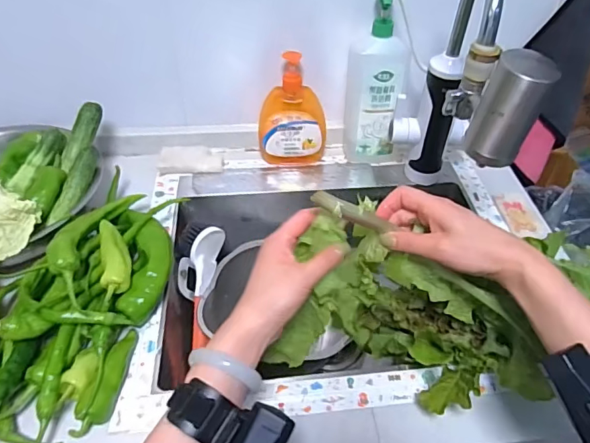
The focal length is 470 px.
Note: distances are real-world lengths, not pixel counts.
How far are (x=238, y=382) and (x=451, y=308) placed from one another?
231 mm

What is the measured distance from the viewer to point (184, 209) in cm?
74.3

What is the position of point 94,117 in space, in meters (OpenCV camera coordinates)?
(-0.284, -0.149, 0.689)

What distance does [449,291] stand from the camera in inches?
18.70

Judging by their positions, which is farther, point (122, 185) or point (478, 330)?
point (122, 185)

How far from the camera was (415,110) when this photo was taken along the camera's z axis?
0.726 metres

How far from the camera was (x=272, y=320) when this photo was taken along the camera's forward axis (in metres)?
0.419

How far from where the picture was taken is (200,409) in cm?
37.1

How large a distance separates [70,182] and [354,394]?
452mm

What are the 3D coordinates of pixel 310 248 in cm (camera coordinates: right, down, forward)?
(1.6, 2.5, 46.2)

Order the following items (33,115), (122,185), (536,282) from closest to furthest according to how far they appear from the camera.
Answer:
(536,282) < (122,185) < (33,115)

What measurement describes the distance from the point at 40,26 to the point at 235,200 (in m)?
0.487

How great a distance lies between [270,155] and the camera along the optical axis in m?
0.786

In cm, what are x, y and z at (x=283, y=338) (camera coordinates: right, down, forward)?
(-1.1, 12.4, 51.5)

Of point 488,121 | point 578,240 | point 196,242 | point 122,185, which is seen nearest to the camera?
point 488,121

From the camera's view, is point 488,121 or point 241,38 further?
point 241,38

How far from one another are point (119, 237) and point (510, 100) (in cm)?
46.4

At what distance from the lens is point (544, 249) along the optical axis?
54.7 centimetres

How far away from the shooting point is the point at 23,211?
0.577m

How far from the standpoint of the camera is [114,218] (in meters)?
0.671

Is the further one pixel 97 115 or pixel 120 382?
pixel 97 115

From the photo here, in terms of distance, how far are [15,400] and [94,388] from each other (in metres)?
0.081

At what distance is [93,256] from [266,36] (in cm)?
48.1
